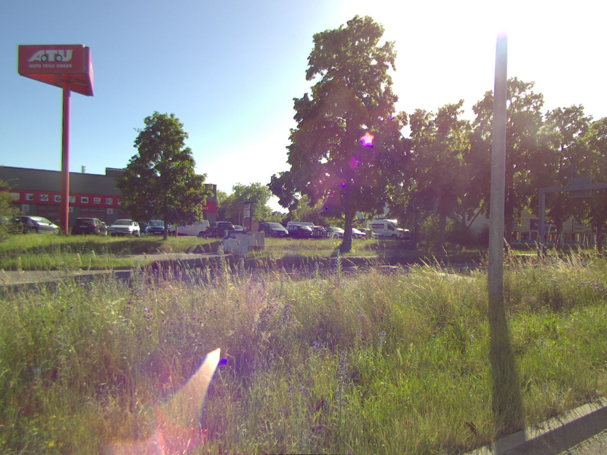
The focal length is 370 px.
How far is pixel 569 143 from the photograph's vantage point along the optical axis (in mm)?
41993

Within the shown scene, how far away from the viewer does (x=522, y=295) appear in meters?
6.15

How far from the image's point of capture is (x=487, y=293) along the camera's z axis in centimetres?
591

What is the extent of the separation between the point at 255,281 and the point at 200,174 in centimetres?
2252

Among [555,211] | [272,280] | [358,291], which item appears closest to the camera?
[272,280]

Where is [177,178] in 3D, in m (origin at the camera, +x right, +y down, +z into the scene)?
(-8.61, -3.19, 25.63)

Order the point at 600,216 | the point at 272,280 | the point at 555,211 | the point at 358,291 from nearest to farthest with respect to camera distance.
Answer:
the point at 272,280 → the point at 358,291 → the point at 555,211 → the point at 600,216

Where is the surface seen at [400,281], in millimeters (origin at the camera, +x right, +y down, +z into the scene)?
(1637, 880, 6307)

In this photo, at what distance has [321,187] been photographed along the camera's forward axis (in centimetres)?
2735

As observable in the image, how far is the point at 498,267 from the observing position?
6.55 meters

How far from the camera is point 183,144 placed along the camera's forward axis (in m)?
26.2

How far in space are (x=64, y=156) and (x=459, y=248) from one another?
33759 millimetres

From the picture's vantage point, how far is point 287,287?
16.6ft

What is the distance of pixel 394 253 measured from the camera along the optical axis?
80.5ft

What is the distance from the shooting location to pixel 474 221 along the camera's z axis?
52.7 m

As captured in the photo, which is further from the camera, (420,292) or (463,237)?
(463,237)

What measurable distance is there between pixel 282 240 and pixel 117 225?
41.6 ft

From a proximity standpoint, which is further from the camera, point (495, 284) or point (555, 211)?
point (555, 211)

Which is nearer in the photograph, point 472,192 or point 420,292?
point 420,292

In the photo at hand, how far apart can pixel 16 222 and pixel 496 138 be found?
27.3m

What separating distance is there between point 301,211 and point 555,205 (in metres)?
39.1

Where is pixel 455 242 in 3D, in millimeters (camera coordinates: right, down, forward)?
(16730, 1578, 40994)

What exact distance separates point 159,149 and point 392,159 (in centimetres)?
1674
